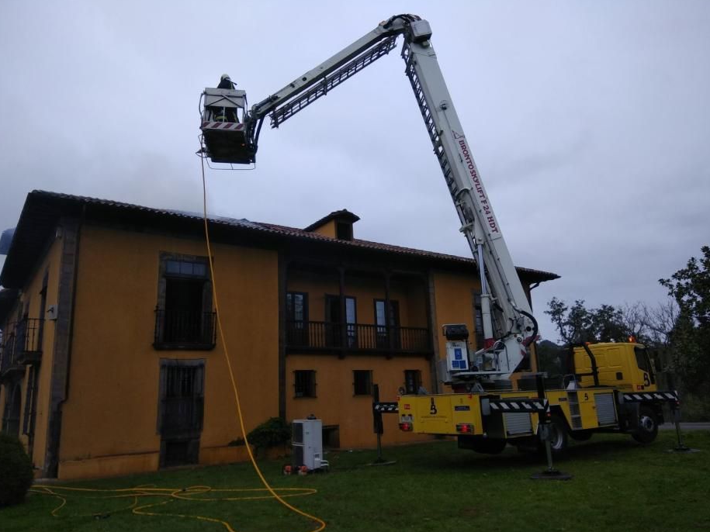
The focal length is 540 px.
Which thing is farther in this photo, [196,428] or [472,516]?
[196,428]

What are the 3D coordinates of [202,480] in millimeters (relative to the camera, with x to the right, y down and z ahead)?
(-3486, 4895, 12354)

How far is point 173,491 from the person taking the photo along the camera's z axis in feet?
35.3

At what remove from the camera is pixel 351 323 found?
20500 mm

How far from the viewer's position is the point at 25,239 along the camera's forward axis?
17454 mm

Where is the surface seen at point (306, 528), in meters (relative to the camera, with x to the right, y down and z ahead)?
(-0.64, 3.42, 7.05)

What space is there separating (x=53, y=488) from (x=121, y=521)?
17.0ft

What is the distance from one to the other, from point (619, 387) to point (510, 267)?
4.89m

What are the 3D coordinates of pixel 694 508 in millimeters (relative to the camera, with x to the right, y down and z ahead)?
(4569, 3268, 7307)

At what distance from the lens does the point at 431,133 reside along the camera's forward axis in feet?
47.7

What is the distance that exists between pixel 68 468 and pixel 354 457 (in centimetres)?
744

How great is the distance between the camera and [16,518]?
28.1 ft

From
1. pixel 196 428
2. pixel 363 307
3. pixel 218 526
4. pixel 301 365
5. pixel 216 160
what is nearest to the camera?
pixel 218 526

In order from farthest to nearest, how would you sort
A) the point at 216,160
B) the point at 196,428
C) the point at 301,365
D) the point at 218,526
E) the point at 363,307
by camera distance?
the point at 363,307, the point at 301,365, the point at 196,428, the point at 216,160, the point at 218,526

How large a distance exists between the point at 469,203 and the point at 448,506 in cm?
780

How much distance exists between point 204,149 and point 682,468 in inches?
476

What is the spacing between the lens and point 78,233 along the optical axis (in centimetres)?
1496

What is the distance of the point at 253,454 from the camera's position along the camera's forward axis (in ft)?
53.4

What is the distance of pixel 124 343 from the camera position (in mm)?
15069

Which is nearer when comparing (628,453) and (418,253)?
(628,453)

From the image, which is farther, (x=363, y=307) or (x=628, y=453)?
(x=363, y=307)

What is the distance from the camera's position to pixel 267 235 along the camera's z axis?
59.9 feet

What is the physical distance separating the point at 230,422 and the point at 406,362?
792cm
